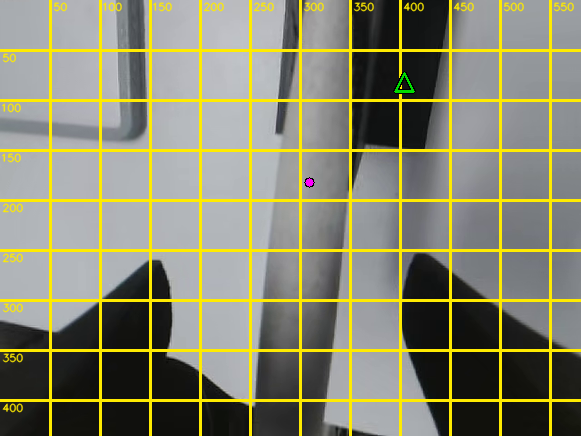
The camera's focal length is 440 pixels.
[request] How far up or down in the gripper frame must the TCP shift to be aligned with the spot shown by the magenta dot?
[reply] Around 36 millimeters up, I think.
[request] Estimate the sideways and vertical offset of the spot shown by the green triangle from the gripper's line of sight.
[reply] Jog 60 millimeters right and 35 millimeters up.
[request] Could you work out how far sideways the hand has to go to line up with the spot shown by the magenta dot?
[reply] Around 5 millimeters right.
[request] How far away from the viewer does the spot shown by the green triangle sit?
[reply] Approximately 222 millimeters.
